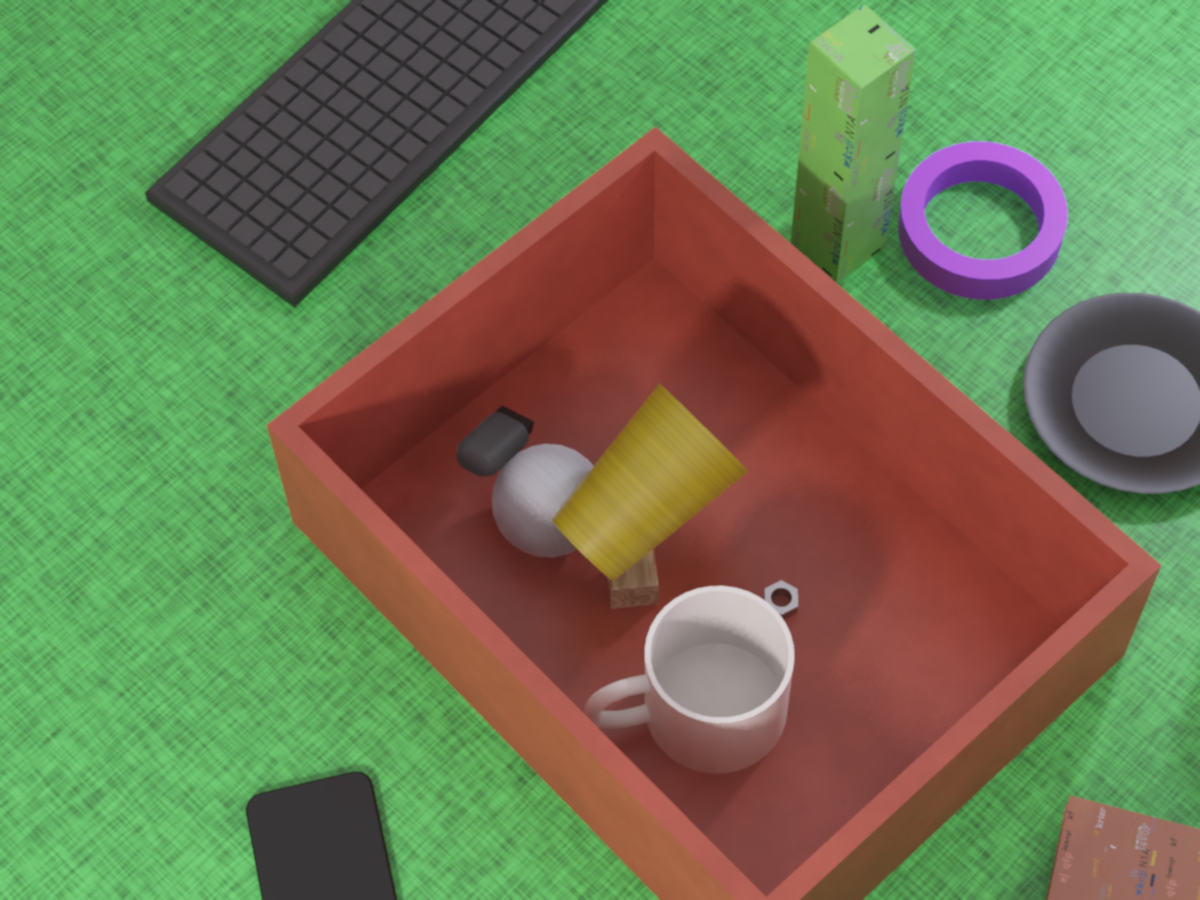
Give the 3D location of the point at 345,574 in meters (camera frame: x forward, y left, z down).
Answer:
(1.492, 0.151, 0.074)

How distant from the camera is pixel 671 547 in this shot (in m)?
1.499

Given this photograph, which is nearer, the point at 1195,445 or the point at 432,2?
the point at 1195,445

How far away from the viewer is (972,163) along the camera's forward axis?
1607 mm

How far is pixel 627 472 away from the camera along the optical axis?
140.1 centimetres

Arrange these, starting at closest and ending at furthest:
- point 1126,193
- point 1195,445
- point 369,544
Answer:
point 369,544 < point 1195,445 < point 1126,193

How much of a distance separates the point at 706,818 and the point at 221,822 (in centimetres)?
27.5

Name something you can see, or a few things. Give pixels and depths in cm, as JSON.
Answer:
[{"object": "cup", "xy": [646, 485], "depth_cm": 139.7}]

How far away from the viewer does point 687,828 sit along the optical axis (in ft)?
4.235

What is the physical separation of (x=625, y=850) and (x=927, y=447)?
29.4 centimetres

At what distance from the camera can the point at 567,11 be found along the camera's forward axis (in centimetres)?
167.9

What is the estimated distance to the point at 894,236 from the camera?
1606 millimetres

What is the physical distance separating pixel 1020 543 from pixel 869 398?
0.405 feet

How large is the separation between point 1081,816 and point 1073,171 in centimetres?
44.9

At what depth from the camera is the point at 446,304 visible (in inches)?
56.89

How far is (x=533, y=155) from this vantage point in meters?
1.641

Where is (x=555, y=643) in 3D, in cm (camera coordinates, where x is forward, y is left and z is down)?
(147.0, 2.6, 11.3)

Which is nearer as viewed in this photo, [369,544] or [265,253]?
[369,544]
